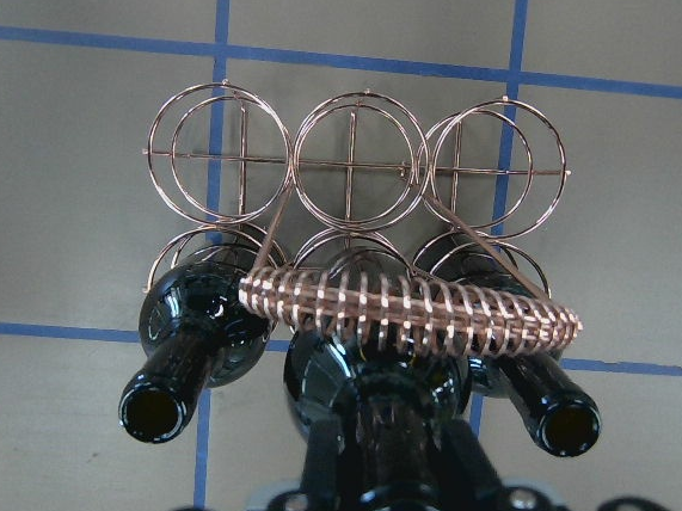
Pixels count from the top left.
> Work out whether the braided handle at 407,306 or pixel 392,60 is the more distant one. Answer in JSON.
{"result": "pixel 392,60"}
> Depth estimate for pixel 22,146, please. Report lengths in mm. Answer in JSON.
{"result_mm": 444}
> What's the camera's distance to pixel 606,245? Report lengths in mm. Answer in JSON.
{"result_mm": 468}
